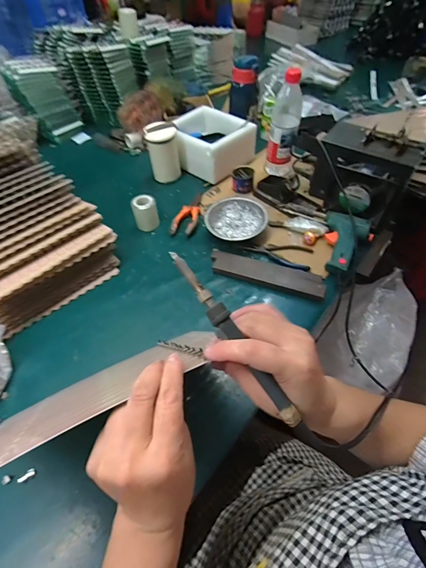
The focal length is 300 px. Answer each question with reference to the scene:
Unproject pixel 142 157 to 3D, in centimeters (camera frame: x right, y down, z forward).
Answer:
(-19.6, -35.2, 83.8)

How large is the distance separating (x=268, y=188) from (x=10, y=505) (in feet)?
2.304

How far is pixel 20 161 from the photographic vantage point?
1.835 feet

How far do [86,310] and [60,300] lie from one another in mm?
52

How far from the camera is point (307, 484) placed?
41.6 centimetres

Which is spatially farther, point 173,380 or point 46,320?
point 46,320

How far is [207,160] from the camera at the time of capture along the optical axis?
720 mm

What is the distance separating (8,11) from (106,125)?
1.622 m

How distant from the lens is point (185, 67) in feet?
3.367

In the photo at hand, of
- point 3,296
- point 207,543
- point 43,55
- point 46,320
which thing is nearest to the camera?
point 207,543

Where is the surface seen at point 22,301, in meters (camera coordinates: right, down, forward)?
(-0.312, 0.028, 0.496)

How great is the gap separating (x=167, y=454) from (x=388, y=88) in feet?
4.894

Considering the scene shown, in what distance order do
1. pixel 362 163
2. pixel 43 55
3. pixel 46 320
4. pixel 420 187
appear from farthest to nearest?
pixel 43 55 → pixel 420 187 → pixel 362 163 → pixel 46 320

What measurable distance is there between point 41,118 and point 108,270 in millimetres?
590

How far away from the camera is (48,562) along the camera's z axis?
0.331 meters

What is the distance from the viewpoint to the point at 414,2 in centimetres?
109.9

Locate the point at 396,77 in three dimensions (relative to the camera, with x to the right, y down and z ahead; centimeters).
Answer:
(71.1, -80.0, 117.1)

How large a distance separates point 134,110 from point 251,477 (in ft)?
2.897

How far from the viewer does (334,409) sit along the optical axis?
282 mm

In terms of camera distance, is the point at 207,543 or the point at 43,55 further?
the point at 43,55

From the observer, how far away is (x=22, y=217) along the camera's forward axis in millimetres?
523

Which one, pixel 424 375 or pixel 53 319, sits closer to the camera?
pixel 53 319

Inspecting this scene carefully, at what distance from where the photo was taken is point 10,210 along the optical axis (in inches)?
20.23
